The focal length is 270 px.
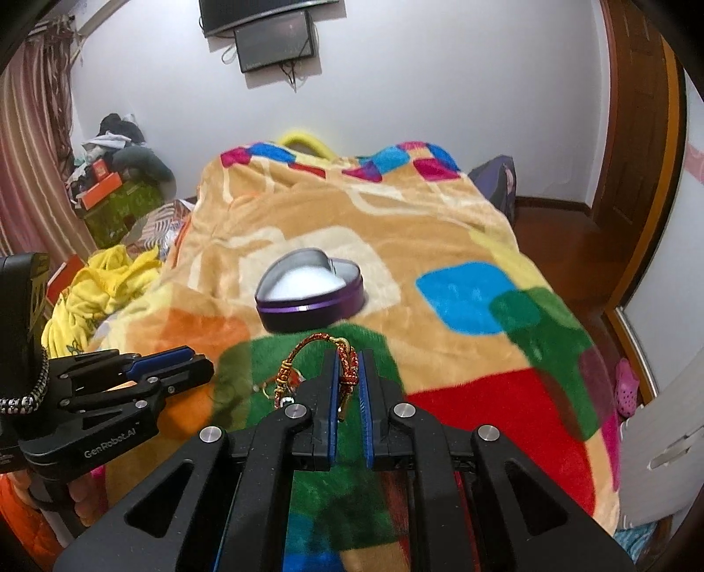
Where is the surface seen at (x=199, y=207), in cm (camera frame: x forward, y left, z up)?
(63.4, 38.5, 22.3)

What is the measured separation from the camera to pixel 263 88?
3.701 ft

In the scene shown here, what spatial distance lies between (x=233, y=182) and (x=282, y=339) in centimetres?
55.5

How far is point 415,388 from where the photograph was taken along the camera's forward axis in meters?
0.18

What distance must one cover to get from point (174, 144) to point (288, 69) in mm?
866

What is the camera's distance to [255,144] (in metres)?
0.73

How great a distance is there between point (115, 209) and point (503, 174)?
218.0 centimetres

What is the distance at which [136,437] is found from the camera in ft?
0.27

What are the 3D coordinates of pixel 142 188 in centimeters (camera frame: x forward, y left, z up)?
(132.3, 130.2, 67.1)

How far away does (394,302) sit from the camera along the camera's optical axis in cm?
25.2

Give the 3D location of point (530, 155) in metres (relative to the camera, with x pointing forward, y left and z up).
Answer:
(1.248, -1.181, 0.856)

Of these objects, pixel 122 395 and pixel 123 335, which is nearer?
pixel 122 395

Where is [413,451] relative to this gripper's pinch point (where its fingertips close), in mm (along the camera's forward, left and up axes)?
(-66, -18, -8)

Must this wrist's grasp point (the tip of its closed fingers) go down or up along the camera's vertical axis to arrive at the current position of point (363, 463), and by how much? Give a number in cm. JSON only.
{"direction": "down", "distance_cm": 7.2}

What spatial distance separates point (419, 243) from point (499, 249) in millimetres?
104

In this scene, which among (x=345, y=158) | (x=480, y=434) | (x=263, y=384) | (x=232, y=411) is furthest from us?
(x=345, y=158)

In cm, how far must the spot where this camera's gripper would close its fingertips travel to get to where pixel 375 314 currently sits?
11.8

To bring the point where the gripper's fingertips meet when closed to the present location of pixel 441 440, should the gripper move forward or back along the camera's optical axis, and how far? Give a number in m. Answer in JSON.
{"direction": "back", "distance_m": 0.066}

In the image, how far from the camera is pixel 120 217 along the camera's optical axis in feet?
3.85

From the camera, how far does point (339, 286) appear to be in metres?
0.23

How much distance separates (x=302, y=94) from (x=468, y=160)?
3.330ft

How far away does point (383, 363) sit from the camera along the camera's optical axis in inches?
7.72

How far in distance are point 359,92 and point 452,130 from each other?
0.56 meters

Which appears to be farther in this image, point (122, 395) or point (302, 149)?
point (302, 149)

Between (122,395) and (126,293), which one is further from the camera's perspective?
(126,293)

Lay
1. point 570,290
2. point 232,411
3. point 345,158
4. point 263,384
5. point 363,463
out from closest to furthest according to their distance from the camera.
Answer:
point 363,463, point 232,411, point 263,384, point 345,158, point 570,290

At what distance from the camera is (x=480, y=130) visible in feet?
3.97
